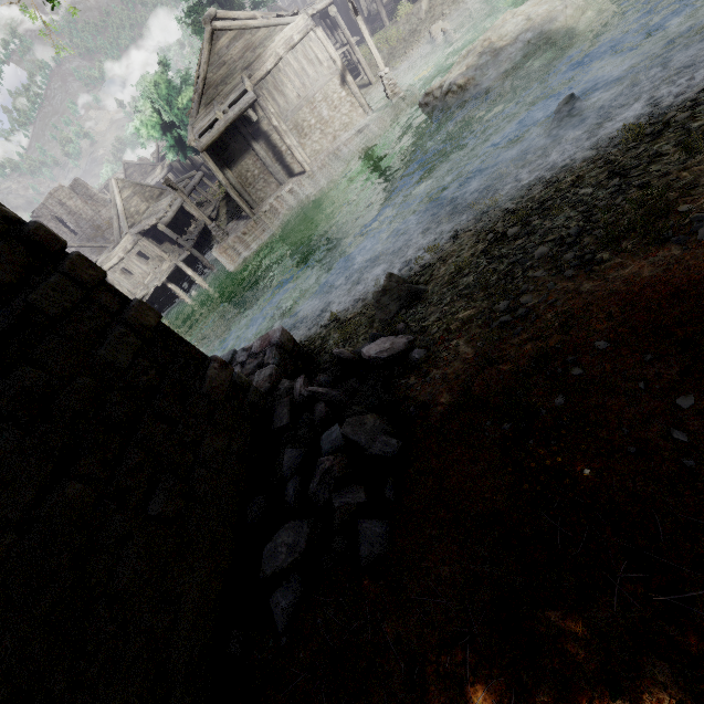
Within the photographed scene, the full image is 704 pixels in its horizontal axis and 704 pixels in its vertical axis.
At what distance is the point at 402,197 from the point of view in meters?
14.1

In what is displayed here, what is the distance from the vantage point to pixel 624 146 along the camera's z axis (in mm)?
6513

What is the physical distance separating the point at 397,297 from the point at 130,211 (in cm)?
2885

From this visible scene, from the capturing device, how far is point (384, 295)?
25.9 feet

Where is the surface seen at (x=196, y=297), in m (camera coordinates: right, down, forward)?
(-11.52, -3.99, 26.13)

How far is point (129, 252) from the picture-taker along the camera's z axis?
2745cm

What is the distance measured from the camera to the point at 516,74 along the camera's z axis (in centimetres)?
1319

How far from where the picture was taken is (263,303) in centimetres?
1660

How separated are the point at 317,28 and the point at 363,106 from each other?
454 centimetres

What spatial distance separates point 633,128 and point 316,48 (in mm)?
20672

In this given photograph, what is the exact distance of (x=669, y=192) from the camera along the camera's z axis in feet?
15.4

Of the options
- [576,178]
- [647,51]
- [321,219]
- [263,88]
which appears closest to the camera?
[576,178]

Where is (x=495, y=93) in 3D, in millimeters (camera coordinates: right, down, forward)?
(5472, -9858, 13495)

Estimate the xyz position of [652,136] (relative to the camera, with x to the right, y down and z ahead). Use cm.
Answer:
(521, -374, 614)

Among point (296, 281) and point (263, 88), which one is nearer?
point (296, 281)

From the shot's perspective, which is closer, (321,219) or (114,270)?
(321,219)

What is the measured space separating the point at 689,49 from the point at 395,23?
27.7 m

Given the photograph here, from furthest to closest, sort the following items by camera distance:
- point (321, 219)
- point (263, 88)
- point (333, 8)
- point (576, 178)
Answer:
1. point (333, 8)
2. point (263, 88)
3. point (321, 219)
4. point (576, 178)

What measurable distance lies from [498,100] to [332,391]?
561 inches

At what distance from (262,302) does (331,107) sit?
1457 cm

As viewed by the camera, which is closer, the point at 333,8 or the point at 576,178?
the point at 576,178

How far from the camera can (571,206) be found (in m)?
6.07

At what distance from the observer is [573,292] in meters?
4.40
